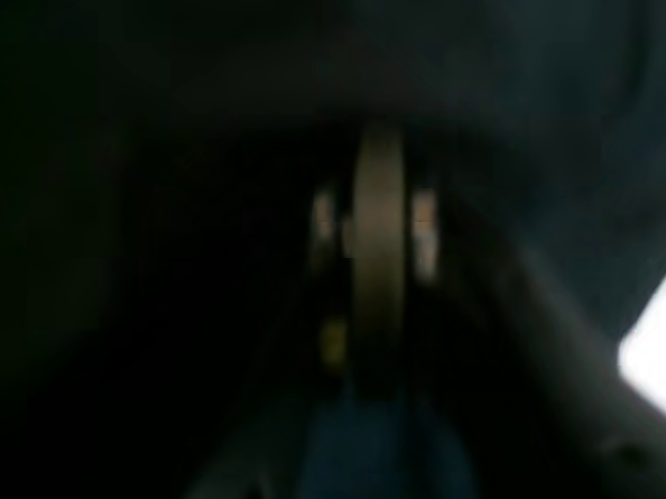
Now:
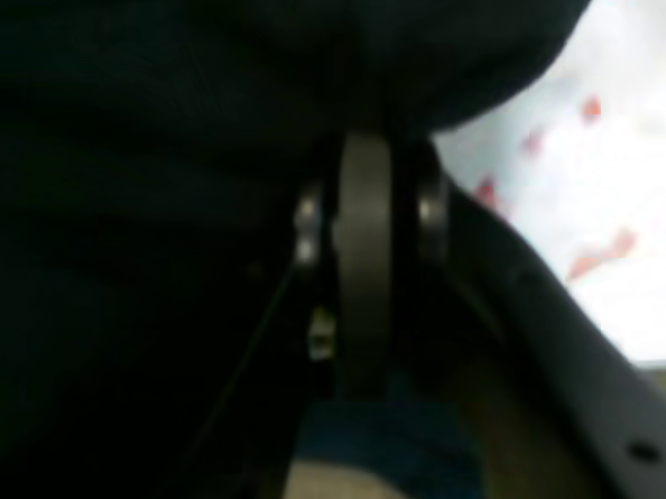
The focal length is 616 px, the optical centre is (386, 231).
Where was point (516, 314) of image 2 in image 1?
on the gripper
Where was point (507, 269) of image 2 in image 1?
on the gripper
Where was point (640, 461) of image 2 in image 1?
on the gripper
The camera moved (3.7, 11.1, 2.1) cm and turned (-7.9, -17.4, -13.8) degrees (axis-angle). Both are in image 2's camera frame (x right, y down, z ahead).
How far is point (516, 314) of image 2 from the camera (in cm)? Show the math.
Match in image 1: it moves with the camera, so can't triangulate
Estimated depth ≈ 7.5 cm
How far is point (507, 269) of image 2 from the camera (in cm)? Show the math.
Match in image 1: it moves with the camera, so can't triangulate
Estimated depth ≈ 8.3 cm
